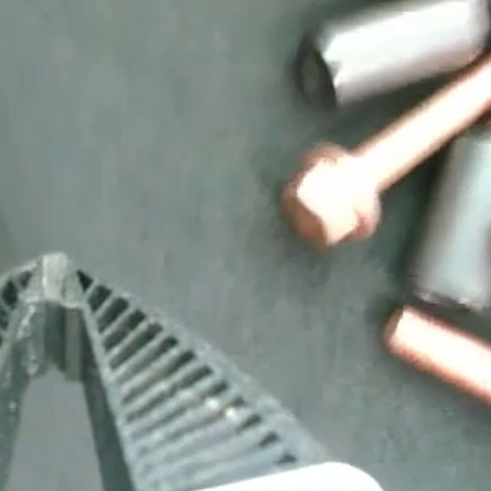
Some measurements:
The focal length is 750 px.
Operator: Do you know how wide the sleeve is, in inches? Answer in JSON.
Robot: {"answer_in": 0.7}
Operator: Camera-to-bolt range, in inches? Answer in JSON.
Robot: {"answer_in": 6.0}
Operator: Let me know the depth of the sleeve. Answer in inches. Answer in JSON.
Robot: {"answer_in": 6.1}
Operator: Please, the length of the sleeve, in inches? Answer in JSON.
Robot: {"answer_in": 1.6}
